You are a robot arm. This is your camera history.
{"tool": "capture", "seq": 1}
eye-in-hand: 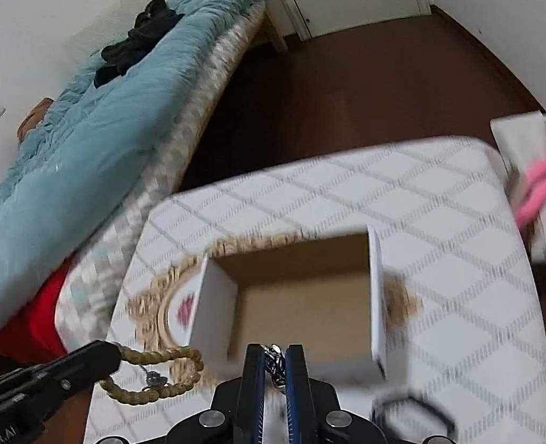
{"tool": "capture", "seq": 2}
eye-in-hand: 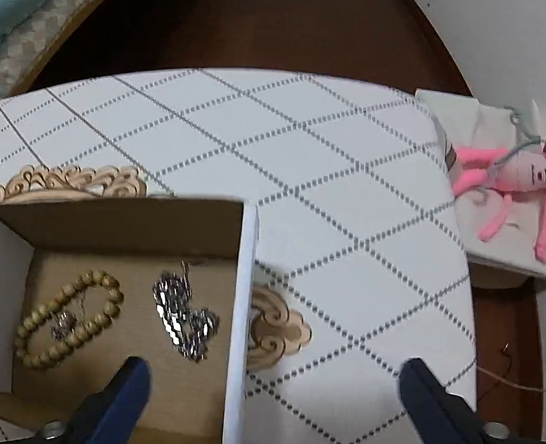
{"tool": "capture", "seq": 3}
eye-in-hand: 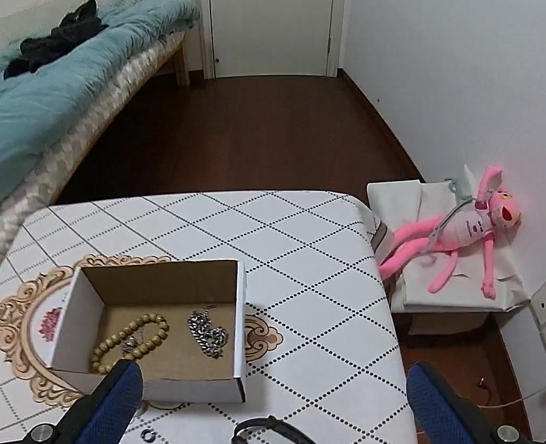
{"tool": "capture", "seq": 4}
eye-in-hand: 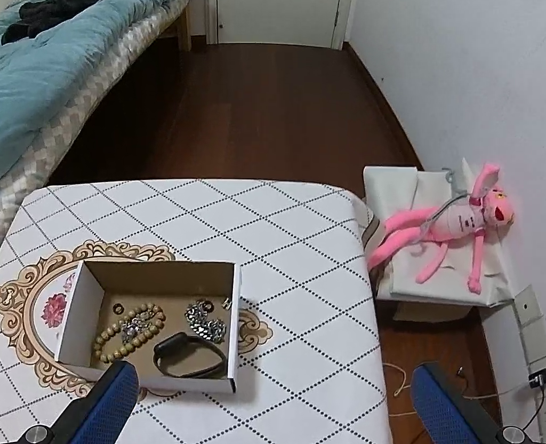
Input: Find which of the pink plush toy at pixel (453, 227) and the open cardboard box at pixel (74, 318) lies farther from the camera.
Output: The pink plush toy.
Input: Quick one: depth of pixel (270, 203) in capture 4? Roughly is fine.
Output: 48 cm.
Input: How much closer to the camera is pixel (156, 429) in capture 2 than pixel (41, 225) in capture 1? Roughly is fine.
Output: 34 cm.
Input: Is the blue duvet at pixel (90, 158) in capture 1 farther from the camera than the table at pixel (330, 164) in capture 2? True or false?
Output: True.
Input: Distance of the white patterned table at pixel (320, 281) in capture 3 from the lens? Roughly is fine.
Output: 38 cm.
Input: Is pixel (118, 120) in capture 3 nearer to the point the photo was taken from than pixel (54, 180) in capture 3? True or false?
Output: False.
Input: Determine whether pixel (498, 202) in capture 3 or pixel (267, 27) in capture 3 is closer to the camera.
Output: Pixel (498, 202) in capture 3.
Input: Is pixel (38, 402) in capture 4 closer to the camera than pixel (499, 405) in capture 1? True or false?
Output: False.
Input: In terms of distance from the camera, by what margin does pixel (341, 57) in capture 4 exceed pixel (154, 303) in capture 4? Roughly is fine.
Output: 167 cm.
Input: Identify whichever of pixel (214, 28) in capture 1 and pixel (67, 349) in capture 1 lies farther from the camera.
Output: Pixel (214, 28) in capture 1.
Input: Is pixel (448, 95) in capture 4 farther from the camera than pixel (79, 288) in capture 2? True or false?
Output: True.
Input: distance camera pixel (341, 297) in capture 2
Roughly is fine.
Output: 20 cm.
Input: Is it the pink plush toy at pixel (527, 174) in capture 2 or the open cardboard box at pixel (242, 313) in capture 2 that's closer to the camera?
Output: The open cardboard box.
